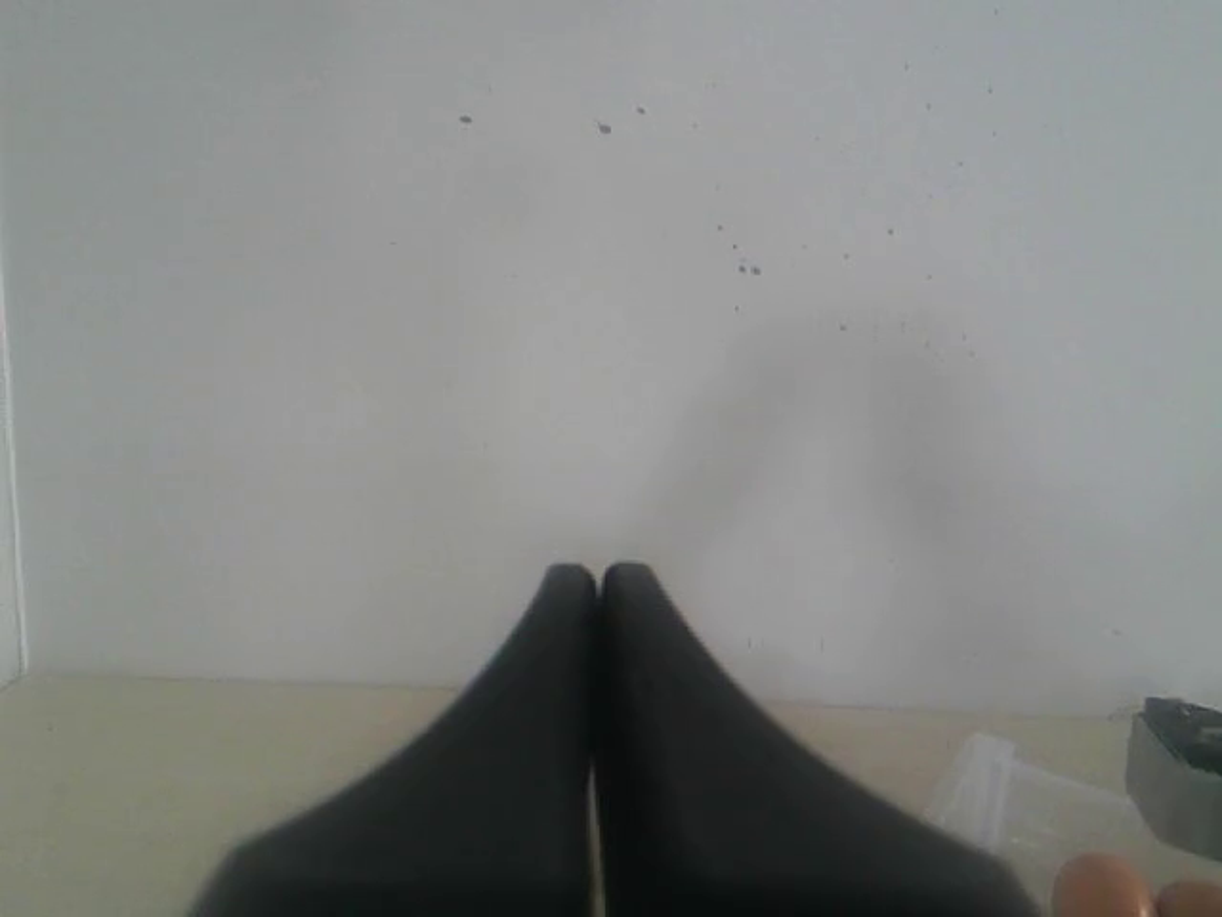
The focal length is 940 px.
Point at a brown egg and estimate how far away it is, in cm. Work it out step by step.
Position in the image: (1096, 883)
Endpoints: (1054, 885), (1146, 885)
Apparent size = 1146 − 1054 = 92 px
Physical size ≈ 4.1 cm
Depth = focal length × physical size / apparent size = 940 × 4.1 / 92 = 41.9 cm
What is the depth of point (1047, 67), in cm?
62.2
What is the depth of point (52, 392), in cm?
65.9
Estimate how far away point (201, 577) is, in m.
0.677
